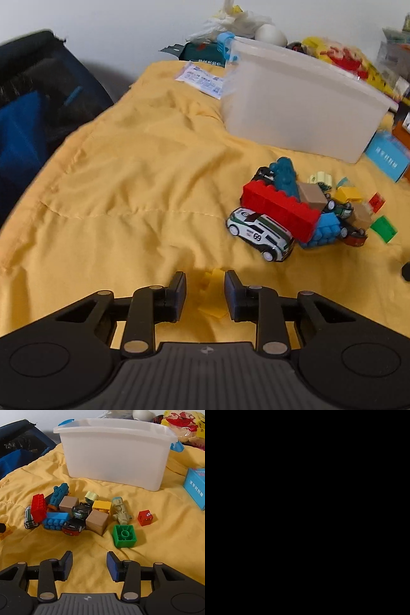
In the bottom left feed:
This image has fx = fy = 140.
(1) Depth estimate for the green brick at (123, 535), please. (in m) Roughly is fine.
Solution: 0.21 metres.
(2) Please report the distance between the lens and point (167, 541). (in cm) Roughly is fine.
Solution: 22 centimetres.
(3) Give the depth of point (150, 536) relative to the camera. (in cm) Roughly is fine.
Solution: 23 centimetres.
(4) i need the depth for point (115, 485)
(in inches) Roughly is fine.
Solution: 13 inches.
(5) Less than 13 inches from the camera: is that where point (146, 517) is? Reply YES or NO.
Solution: YES.
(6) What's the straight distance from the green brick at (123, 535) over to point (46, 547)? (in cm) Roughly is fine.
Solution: 13 centimetres.
